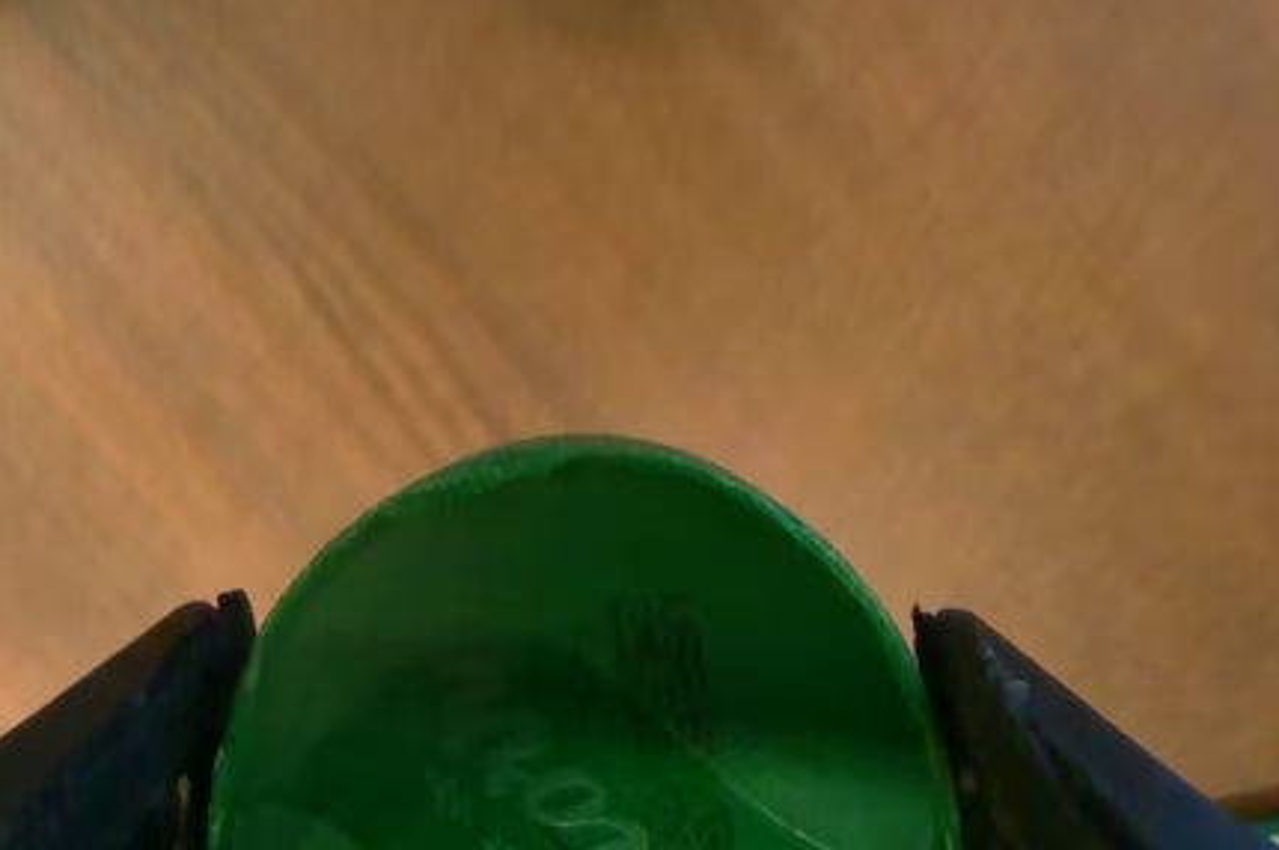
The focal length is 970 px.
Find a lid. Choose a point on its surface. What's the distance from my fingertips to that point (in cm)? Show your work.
Where the fingertips would meet: at (557, 665), depth ≈ 9.5 cm
Lid: at (584, 661), depth ≈ 7.8 cm
Ahead = object depth - fingertip depth = 7.8 - 9.5 = -1.7 cm
Right of the fingertips ≈ 0.2 cm
Down from the fingertips ≈ -0.7 cm
Straight-line distance = √(ahead² + right² + down²) = √((-1.7)² + 0.2² + (-0.7)²) = 1.8 cm
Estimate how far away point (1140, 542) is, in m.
0.292
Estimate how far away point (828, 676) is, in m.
0.079
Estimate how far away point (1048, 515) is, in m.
0.292
